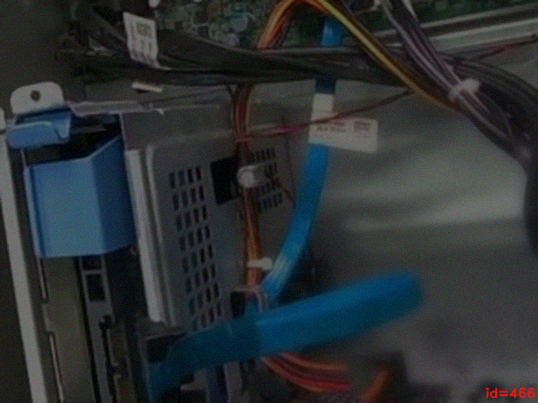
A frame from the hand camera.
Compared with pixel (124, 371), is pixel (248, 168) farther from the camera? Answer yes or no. Yes
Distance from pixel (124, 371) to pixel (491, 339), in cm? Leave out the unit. 18.0
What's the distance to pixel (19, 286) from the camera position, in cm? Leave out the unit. 20.9
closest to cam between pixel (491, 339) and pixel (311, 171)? pixel (311, 171)
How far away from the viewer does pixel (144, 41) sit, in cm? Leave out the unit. 25.8
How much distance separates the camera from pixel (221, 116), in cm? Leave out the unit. 26.5
